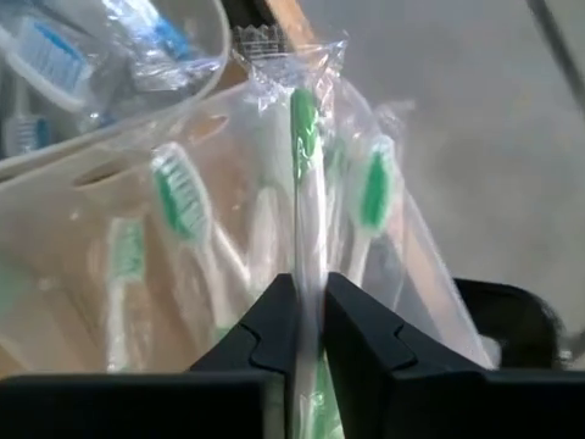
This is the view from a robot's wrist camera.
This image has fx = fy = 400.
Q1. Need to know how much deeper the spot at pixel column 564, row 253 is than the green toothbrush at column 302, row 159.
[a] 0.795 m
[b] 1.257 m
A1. b

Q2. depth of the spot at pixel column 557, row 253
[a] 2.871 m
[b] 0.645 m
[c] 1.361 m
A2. c

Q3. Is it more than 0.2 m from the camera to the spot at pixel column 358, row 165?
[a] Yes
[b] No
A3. b

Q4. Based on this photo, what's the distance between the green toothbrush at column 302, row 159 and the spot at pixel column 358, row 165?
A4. 0.017 m.

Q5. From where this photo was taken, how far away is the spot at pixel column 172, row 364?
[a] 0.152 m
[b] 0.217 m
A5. a

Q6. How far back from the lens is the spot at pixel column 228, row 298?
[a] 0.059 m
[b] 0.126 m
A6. b

